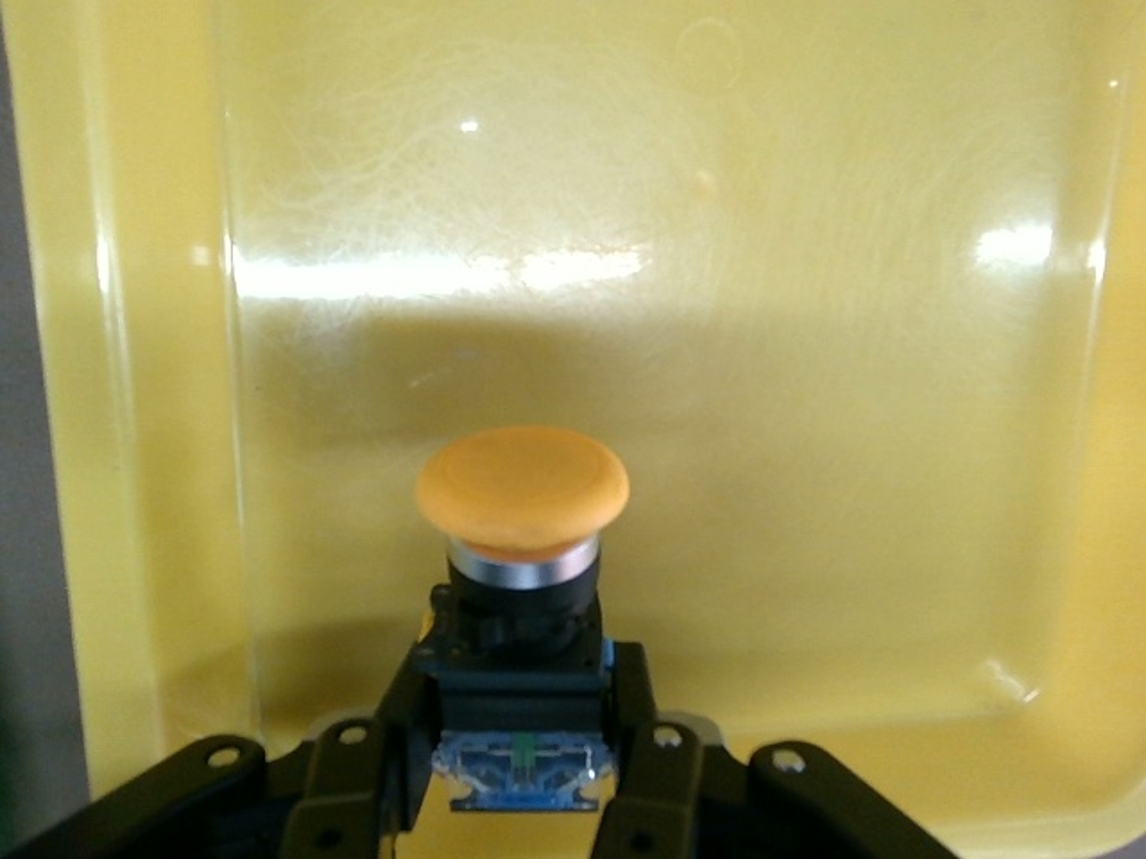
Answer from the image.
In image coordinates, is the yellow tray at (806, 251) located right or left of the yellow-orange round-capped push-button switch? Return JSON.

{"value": "right"}

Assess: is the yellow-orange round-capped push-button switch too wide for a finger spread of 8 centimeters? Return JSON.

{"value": false}

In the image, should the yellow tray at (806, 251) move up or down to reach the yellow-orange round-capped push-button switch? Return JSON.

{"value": "down"}

